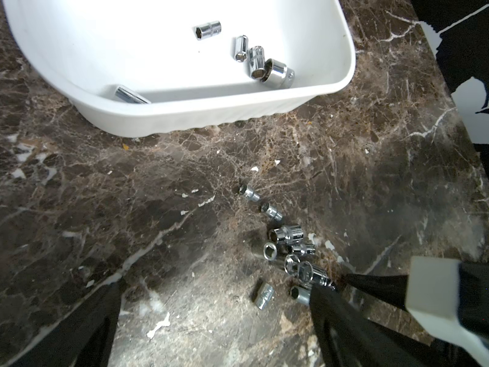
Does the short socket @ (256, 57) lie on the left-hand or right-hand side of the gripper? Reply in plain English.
In this image, the short socket @ (256, 57) sits on the gripper's right.

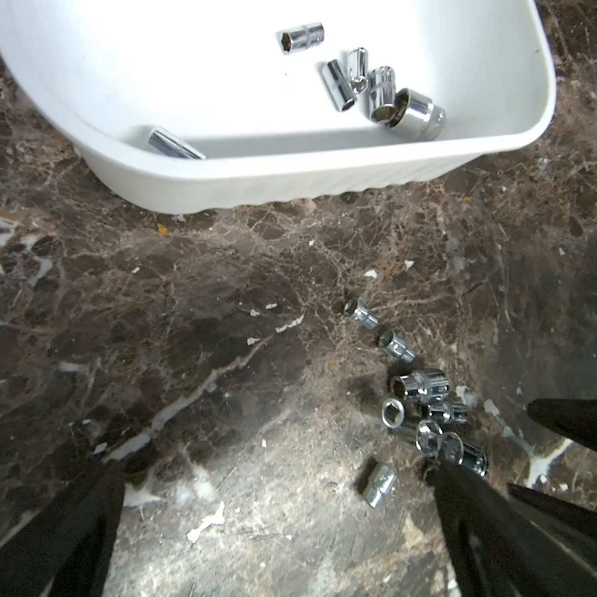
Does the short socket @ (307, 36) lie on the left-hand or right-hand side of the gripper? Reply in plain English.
In this image, the short socket @ (307, 36) sits on the gripper's right.

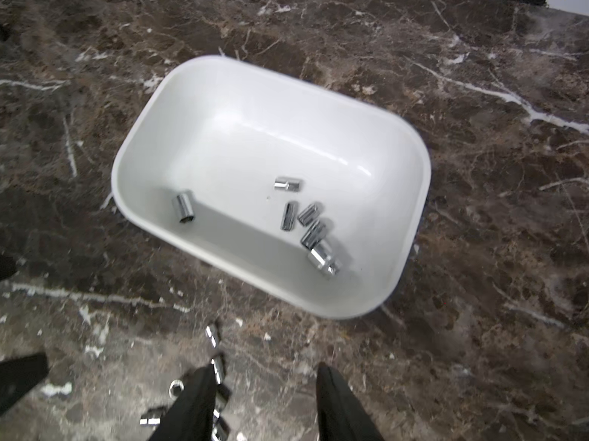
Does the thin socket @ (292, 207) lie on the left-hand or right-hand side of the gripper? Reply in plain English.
In this image, the thin socket @ (292, 207) sits on the gripper's right.

